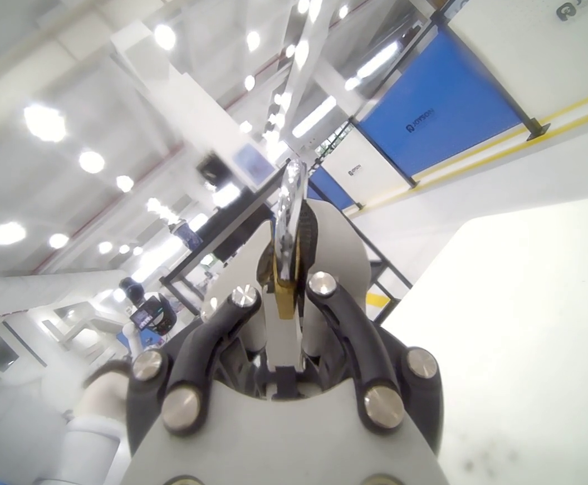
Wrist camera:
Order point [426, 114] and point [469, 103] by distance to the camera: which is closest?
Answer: Point [469, 103]
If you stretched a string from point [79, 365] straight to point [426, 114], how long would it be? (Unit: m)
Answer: 6.95 m
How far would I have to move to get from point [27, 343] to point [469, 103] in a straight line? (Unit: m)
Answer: 7.50 m
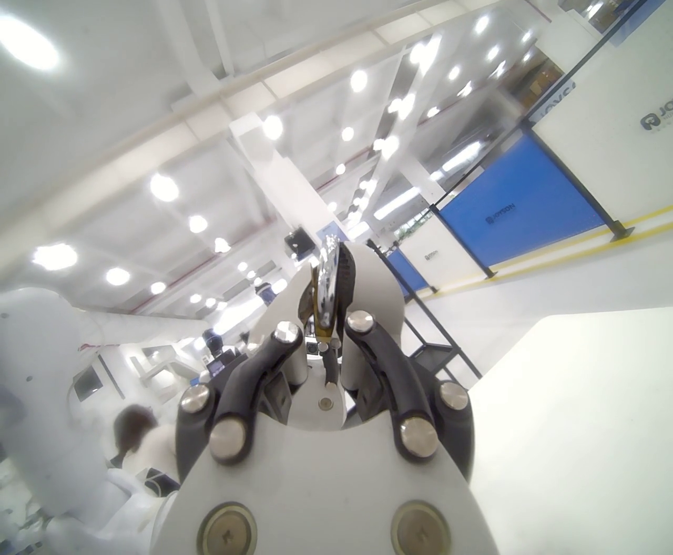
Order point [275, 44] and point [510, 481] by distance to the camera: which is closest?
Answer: Point [510, 481]
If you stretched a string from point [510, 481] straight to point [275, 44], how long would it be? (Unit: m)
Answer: 3.80 m
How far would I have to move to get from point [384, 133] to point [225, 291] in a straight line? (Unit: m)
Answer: 5.26 m
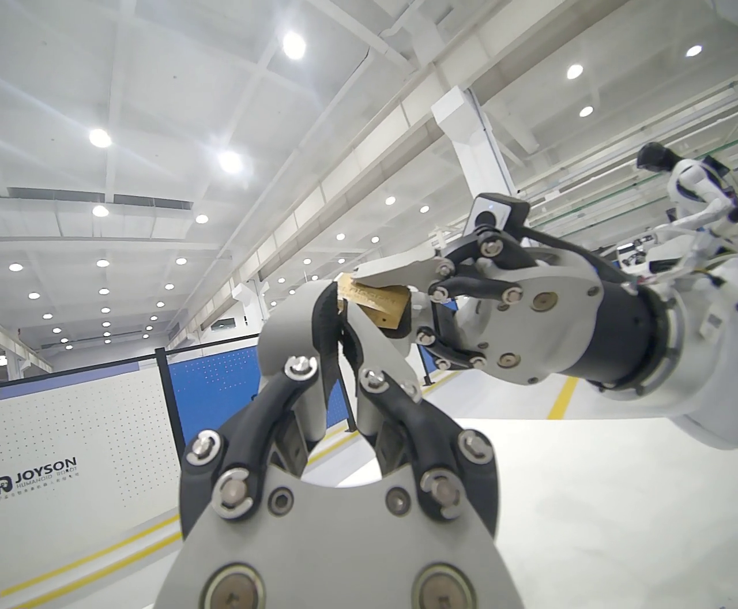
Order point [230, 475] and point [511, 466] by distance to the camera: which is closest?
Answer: Point [230, 475]
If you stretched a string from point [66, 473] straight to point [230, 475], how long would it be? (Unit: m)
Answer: 2.28 m
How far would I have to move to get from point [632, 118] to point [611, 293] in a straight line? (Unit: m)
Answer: 6.71 m
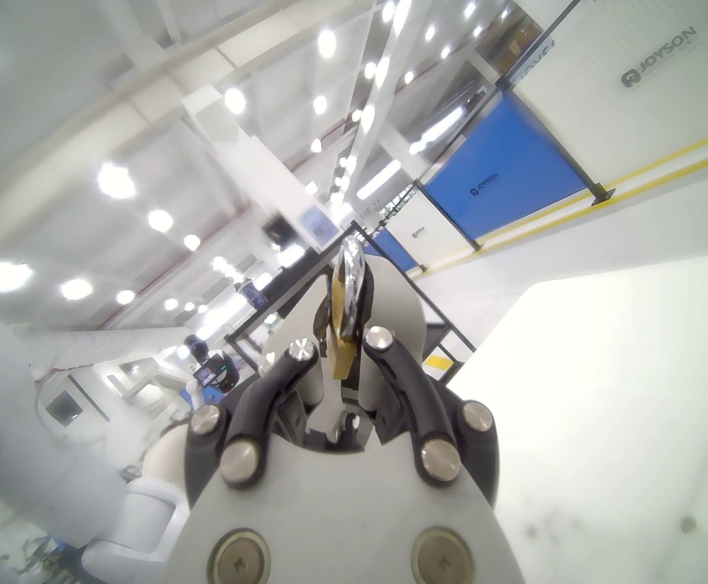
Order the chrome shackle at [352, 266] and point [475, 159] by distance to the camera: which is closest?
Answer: The chrome shackle at [352, 266]
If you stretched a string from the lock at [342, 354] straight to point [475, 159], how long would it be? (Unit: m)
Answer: 2.89 m
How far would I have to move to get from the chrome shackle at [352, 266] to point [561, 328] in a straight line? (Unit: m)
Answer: 0.50 m
